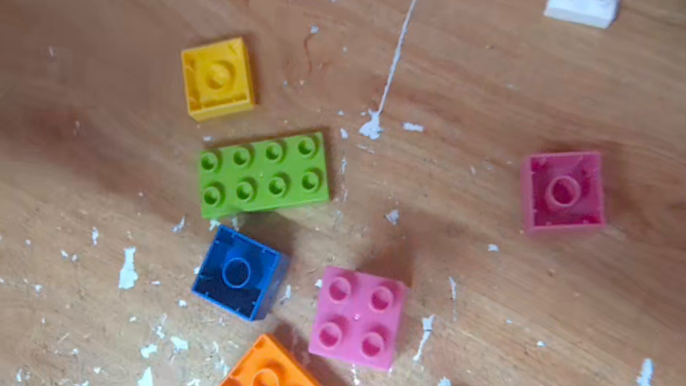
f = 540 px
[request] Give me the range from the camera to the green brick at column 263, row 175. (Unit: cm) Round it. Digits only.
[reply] 26
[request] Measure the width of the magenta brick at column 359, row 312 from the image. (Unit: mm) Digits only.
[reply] 32
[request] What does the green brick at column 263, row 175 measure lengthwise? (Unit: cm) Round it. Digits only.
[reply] 6
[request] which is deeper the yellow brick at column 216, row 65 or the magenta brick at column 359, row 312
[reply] yellow brick
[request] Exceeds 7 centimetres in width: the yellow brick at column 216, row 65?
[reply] no
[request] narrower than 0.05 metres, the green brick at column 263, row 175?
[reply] yes
